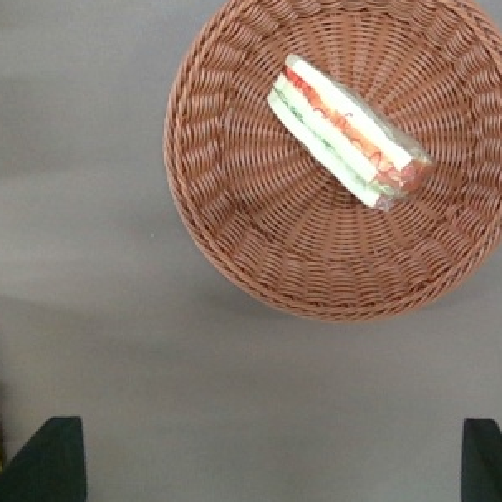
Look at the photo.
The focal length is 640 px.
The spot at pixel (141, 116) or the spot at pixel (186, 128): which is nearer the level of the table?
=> The spot at pixel (141, 116)
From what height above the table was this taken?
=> 568 millimeters
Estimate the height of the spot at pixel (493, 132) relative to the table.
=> 39 millimeters
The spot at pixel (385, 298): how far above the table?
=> 44 millimeters
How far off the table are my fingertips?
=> 421 millimeters
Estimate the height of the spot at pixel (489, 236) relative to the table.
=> 58 millimeters
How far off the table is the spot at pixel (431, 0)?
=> 52 millimeters
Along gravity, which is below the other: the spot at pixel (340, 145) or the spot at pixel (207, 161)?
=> The spot at pixel (207, 161)
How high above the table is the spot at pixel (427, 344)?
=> 0 millimeters
